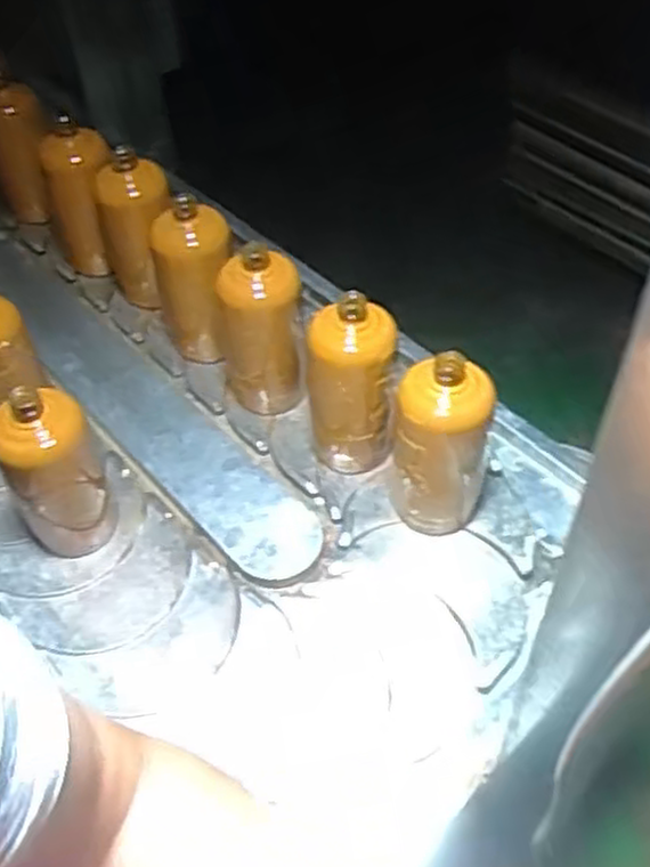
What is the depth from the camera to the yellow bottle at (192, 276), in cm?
93.5
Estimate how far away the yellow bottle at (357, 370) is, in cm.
81.7
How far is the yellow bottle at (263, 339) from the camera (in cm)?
87.7
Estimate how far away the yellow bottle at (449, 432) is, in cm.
77.2
